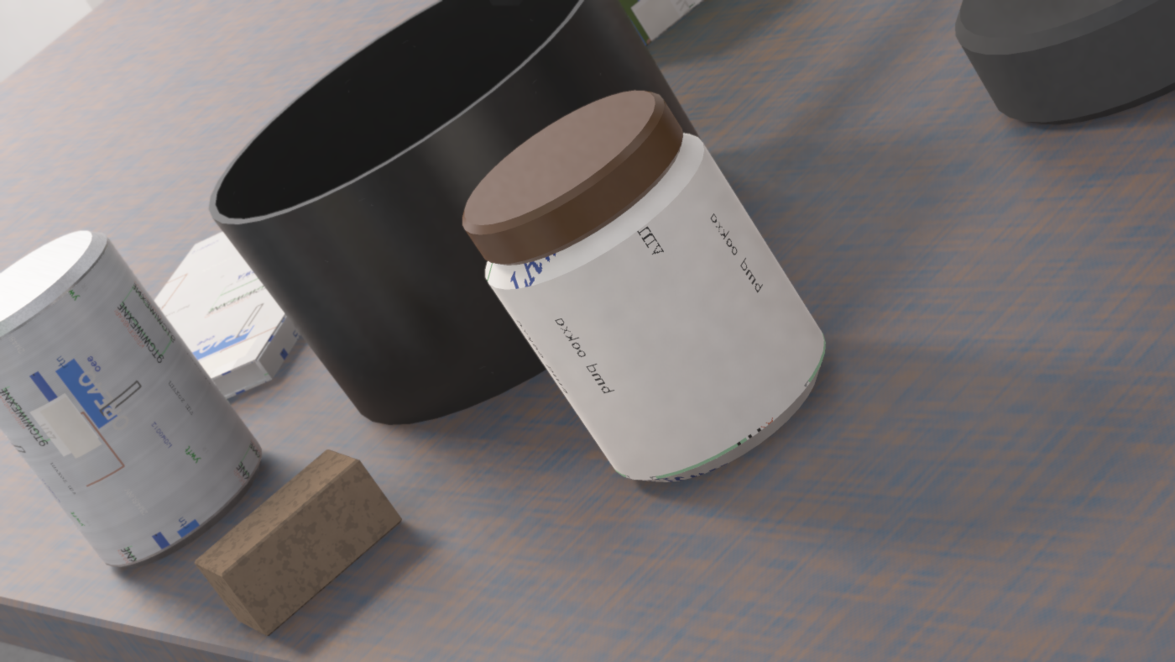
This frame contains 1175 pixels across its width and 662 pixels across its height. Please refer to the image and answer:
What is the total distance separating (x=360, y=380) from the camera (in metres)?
0.988

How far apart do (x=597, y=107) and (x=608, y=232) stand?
61mm

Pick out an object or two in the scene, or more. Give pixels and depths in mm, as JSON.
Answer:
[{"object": "can", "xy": [115, 405], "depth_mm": 987}, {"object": "box", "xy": [298, 541], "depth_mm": 899}]

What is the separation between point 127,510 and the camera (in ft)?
3.282

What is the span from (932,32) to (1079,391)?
319mm

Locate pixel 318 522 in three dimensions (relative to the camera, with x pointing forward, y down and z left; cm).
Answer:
(90.2, 6.4, 8.9)

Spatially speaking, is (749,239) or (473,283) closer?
(749,239)

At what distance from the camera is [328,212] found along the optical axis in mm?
935

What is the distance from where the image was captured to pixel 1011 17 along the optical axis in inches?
35.00

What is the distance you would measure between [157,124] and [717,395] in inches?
35.11

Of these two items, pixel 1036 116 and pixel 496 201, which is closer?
pixel 496 201

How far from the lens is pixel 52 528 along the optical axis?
111.4 centimetres

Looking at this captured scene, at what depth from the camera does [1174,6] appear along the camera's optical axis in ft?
2.769

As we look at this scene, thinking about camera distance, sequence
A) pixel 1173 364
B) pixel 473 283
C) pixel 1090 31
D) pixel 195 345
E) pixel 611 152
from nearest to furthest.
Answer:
pixel 1173 364
pixel 611 152
pixel 1090 31
pixel 473 283
pixel 195 345

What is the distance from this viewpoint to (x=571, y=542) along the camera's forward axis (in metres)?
0.830

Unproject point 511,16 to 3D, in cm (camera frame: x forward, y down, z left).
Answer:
(106.7, -12.4, 3.0)

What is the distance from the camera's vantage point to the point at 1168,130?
83.7 cm

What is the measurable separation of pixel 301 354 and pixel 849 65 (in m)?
0.258
